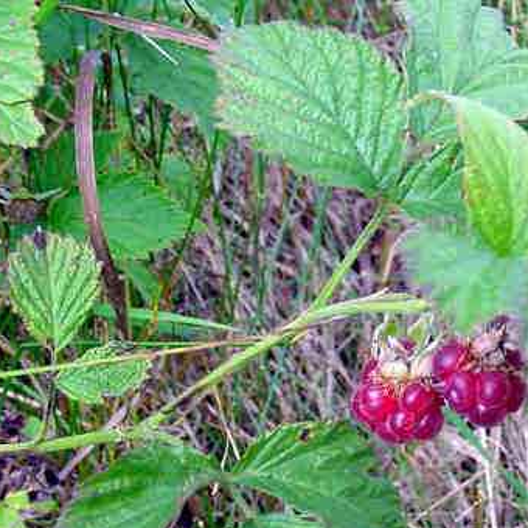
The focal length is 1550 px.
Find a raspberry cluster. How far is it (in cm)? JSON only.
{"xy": [441, 382], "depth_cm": 24.3}
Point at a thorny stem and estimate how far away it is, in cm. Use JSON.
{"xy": [90, 187], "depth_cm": 28.5}
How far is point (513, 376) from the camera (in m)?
0.235
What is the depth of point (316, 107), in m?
0.266
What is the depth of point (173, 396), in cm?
37.2
